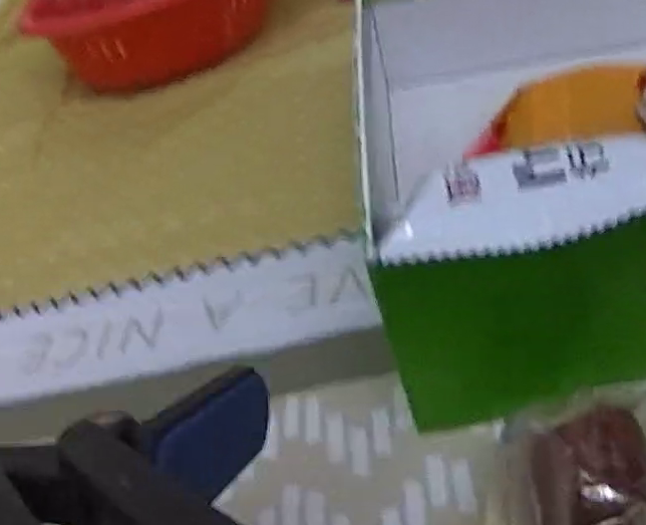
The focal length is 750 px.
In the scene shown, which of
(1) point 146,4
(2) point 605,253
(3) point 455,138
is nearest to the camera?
(2) point 605,253

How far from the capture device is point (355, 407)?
0.226 metres

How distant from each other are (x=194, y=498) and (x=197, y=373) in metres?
0.171

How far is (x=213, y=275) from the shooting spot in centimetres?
29.1

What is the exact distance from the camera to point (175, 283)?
0.294 metres

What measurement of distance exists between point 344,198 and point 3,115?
29.0 cm

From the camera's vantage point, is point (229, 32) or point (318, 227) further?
point (229, 32)

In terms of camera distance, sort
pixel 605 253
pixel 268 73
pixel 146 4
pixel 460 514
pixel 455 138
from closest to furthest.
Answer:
pixel 605 253 → pixel 460 514 → pixel 455 138 → pixel 146 4 → pixel 268 73

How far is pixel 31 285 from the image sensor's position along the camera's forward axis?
0.318 m

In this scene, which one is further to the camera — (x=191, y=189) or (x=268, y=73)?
(x=268, y=73)

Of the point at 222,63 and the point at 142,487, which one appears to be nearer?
the point at 142,487

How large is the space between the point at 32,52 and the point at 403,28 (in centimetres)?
34.1

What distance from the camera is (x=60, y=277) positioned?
317 mm

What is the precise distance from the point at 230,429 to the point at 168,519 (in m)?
0.050

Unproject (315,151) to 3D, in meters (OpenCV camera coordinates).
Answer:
(-0.004, -0.050, 0.341)

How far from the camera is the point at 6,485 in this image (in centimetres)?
8.6

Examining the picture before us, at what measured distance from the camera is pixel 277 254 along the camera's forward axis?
292 mm

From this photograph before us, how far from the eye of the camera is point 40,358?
0.280 m

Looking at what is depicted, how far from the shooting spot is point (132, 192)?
35.4 centimetres

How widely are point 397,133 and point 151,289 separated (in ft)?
0.430

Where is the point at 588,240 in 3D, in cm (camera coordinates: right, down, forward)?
(6.0, -0.5, 16.2)

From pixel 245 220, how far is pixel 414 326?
147 millimetres

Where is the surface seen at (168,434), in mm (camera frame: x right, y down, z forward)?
(-26, 27, 117)
